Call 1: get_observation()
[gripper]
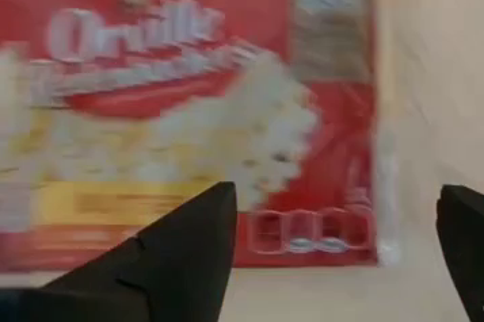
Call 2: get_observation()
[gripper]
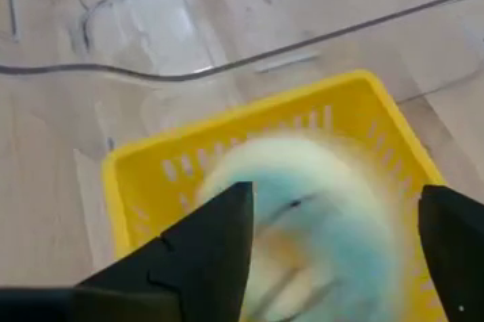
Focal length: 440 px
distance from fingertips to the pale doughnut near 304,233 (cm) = 4
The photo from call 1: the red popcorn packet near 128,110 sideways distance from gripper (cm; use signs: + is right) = -6
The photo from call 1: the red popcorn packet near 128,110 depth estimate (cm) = 13
